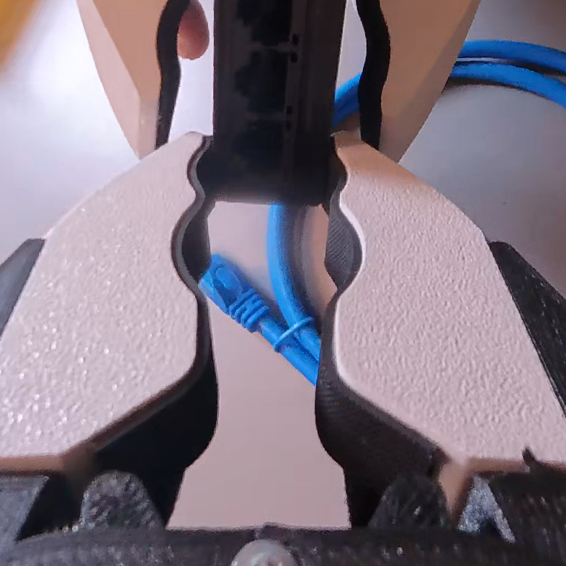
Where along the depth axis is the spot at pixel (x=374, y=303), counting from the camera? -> It's about 3.3 inches away.
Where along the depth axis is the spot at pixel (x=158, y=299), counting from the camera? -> It's about 3.3 inches away.
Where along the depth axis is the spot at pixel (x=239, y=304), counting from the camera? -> It's about 7.9 inches away.
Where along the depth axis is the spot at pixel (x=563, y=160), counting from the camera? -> It's about 6.9 inches away.
